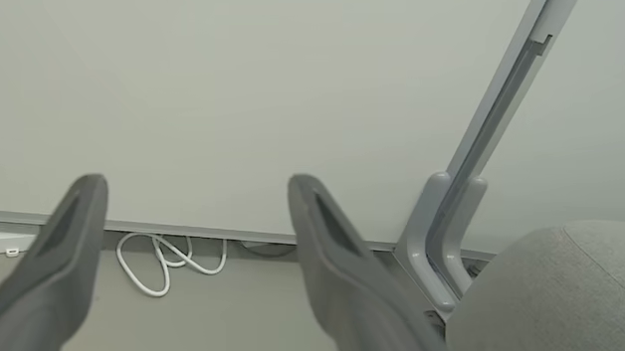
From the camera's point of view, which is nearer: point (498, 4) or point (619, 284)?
point (619, 284)
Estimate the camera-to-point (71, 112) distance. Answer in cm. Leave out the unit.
65.3
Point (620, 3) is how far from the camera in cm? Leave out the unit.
83.0
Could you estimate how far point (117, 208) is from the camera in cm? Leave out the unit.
76.0
